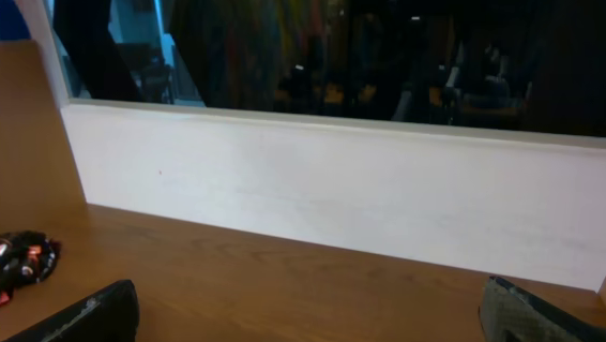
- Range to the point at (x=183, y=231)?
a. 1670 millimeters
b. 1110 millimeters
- b
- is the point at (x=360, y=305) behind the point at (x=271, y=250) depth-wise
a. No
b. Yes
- a
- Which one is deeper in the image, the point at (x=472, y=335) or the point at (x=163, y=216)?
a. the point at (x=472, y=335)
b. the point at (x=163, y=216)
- b
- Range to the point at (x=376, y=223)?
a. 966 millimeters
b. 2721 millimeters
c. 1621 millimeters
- a
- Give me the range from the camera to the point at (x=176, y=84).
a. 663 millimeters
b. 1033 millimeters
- b
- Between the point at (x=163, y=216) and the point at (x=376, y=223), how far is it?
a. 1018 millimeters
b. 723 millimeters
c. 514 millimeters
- b
